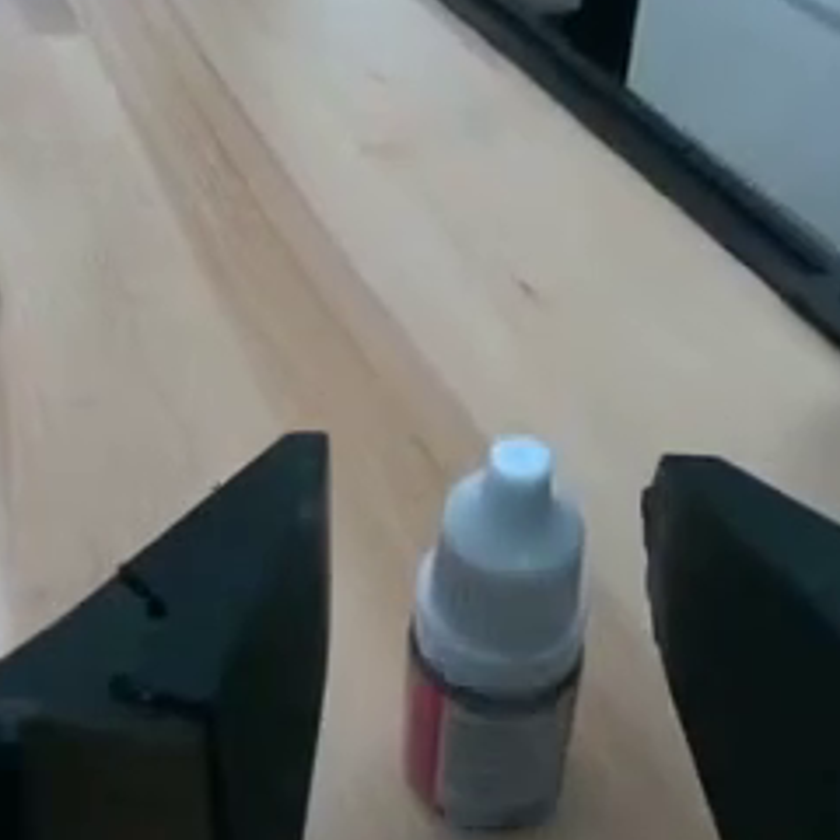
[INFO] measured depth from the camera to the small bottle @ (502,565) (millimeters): 105
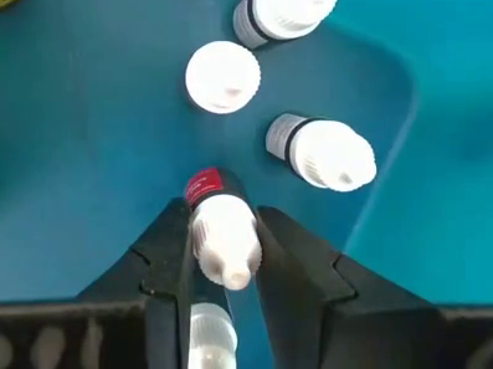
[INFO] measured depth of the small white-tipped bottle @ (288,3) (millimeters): 91
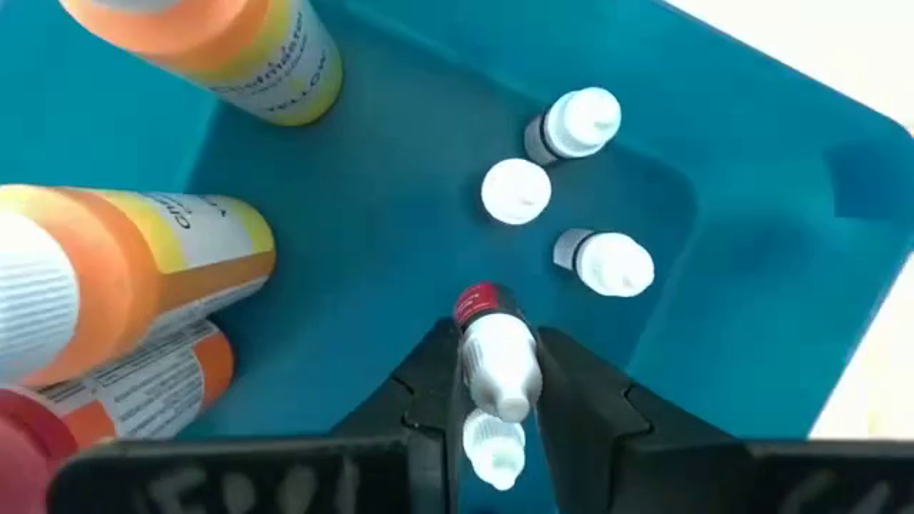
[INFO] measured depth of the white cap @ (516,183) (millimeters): 121
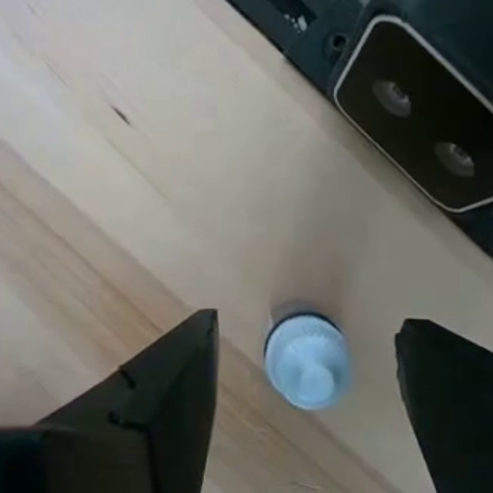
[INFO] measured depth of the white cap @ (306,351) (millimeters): 111
